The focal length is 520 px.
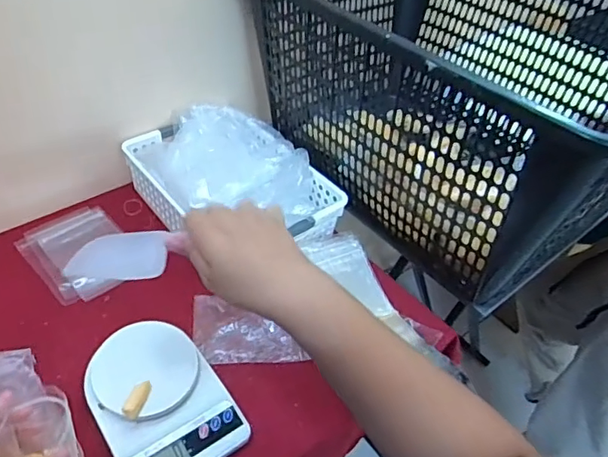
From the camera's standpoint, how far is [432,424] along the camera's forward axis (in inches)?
14.77

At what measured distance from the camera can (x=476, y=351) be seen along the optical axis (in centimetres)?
172.9

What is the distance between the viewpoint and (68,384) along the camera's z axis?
56.3 cm

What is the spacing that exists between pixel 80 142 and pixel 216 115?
247 millimetres

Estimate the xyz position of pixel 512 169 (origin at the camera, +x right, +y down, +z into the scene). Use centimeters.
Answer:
(20.0, -5.9, 52.1)

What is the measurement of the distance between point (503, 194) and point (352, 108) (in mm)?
215

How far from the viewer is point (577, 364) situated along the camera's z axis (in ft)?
3.73

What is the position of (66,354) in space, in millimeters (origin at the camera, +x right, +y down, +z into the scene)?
(-283, 148, 596)

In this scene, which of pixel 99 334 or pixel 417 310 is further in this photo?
pixel 417 310

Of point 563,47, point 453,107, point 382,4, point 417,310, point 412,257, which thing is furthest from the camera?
point 382,4

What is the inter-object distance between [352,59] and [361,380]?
39.5 cm

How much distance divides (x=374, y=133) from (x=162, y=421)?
411 millimetres

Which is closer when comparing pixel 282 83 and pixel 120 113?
pixel 282 83

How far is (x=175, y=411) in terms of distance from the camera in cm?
54.2

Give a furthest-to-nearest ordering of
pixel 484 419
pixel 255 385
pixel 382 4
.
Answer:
pixel 382 4 → pixel 255 385 → pixel 484 419

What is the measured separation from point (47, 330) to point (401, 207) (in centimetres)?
47.5

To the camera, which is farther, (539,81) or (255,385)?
(539,81)

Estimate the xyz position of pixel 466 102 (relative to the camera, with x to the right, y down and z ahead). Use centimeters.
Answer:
(15.5, -12.2, 51.2)

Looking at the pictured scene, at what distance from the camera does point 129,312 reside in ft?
2.11

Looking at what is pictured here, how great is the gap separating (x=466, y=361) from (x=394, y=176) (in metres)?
1.27

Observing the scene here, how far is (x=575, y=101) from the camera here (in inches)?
33.91

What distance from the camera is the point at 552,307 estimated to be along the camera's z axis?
4.187 feet

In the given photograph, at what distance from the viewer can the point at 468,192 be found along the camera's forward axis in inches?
22.97
